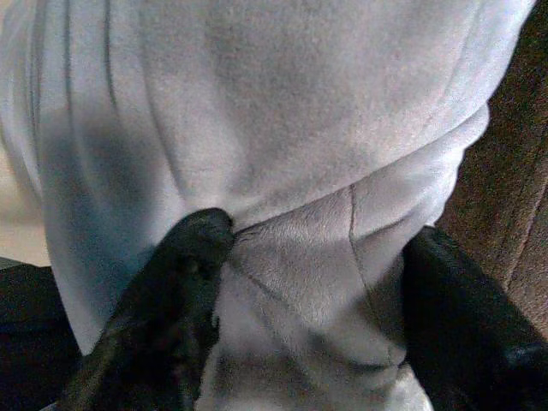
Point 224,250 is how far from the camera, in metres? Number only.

0.086

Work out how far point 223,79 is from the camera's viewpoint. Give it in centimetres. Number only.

7.5

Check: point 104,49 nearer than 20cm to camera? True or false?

true

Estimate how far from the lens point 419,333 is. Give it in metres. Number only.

0.079

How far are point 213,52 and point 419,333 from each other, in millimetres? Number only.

77

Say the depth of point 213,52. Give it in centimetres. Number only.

7.4

